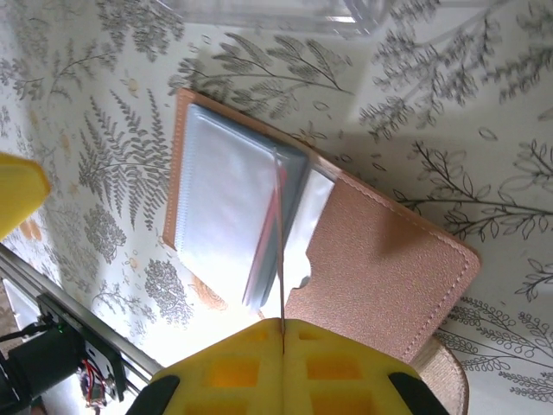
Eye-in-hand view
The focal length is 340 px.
> Could you check if the point at [223, 35] is closer to the camera than 3 inches?
No
> In this picture, how far from the camera is the point at [529, 105]?
3.9 inches
> Nearer to camera: the point at [188, 316], or the point at [240, 226]?
The point at [240, 226]
> Tell me the distance from the viewpoint to the point at [193, 201].
7.2 inches
